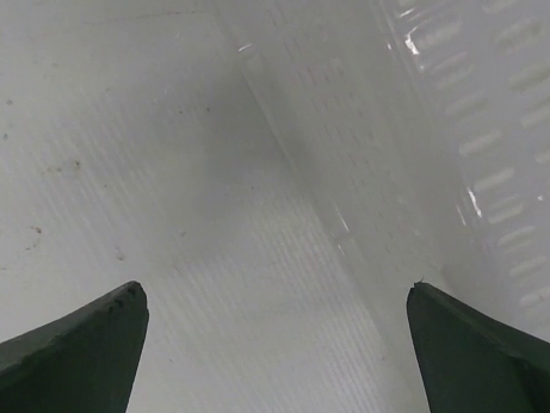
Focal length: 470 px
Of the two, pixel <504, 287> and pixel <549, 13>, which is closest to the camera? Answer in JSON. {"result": "pixel <549, 13>"}
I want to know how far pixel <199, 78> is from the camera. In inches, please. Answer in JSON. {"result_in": 8.2}
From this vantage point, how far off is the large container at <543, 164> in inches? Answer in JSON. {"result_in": 8.3}
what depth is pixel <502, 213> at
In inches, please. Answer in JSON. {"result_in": 8.6}
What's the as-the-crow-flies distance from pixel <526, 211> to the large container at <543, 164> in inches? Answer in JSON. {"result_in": 0.9}
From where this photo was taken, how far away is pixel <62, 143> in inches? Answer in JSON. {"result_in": 8.7}
